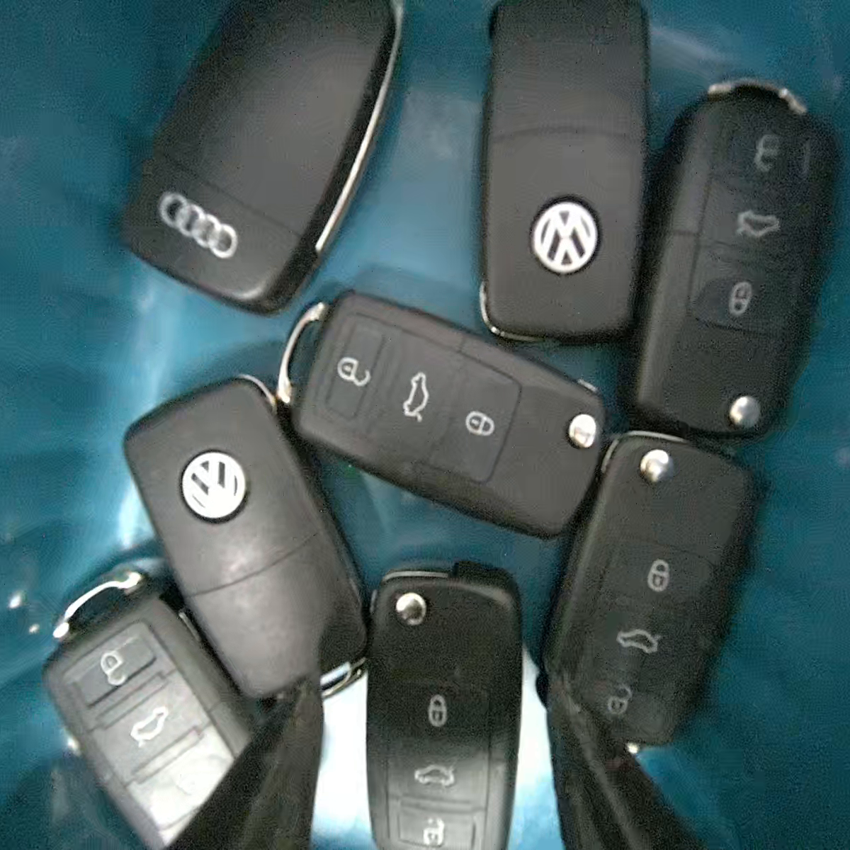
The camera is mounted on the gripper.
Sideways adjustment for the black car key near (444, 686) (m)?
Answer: left 0.002 m
